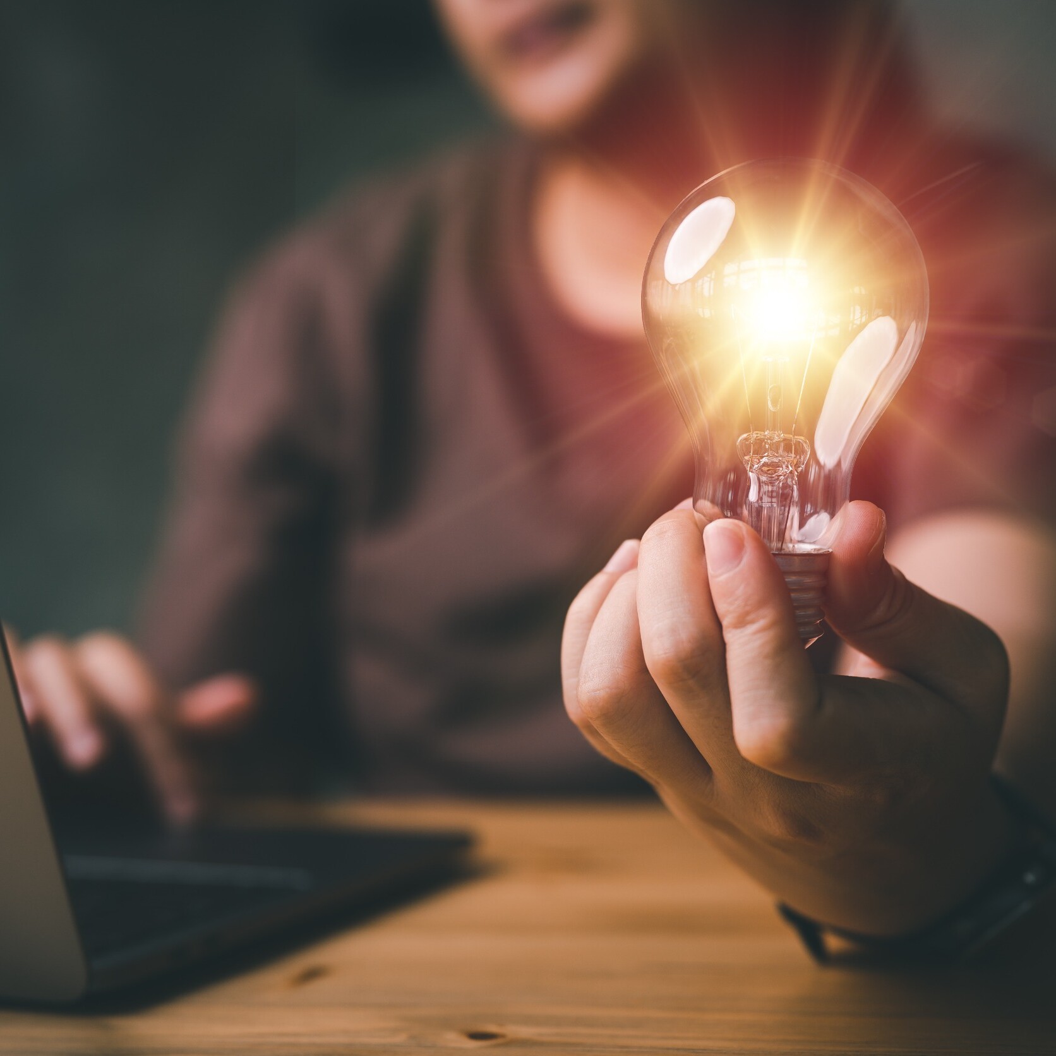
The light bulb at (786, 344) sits thirty-three centimetres from the camera.
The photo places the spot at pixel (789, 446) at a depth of thirty-three centimetres.
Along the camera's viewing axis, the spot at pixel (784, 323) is thirty-two centimetres out.
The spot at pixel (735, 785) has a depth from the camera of thirty-two centimetres.
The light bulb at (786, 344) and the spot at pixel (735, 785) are ten centimetres apart.
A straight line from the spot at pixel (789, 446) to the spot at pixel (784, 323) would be three centimetres long.
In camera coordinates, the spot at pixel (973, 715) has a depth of thirty-three centimetres.
